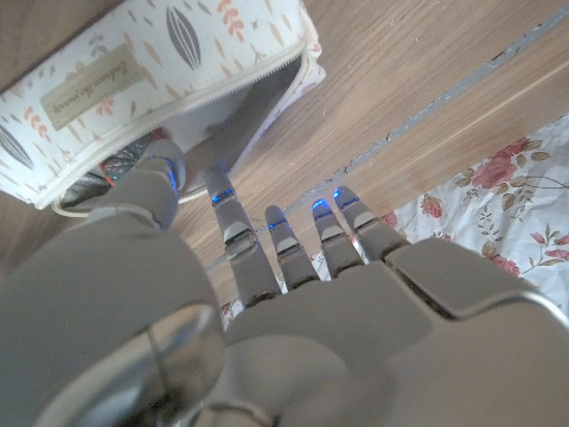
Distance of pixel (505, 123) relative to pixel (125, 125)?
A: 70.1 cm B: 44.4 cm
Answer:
B
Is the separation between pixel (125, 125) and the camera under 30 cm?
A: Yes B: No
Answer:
A
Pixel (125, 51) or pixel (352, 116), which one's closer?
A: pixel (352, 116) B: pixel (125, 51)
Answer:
B
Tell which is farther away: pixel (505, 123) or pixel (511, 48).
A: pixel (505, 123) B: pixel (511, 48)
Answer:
A
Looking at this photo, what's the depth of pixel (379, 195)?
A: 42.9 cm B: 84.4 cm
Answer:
A
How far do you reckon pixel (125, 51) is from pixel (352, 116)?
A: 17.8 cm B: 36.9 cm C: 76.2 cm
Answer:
A
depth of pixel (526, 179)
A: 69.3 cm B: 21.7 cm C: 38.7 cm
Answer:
C
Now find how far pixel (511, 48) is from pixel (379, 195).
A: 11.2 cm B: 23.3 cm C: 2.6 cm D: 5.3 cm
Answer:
B
